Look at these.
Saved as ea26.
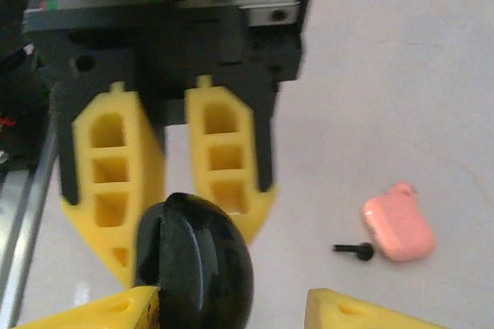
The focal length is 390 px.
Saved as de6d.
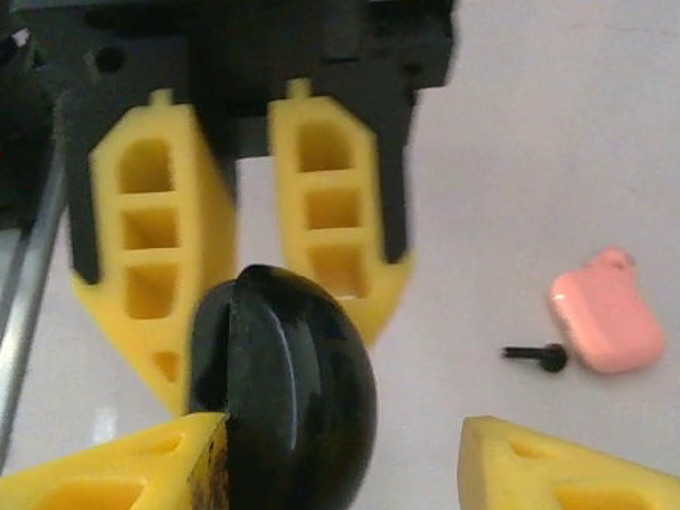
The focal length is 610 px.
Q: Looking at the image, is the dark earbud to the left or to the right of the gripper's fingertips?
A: right
